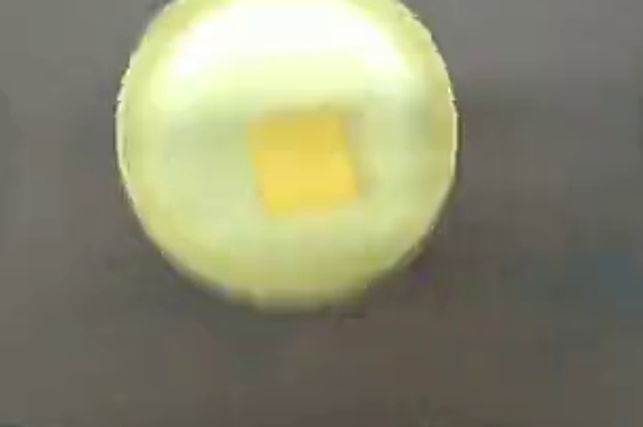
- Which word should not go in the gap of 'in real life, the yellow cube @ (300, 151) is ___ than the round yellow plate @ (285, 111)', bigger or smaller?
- bigger
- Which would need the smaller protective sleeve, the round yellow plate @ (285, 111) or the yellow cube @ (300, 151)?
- the yellow cube
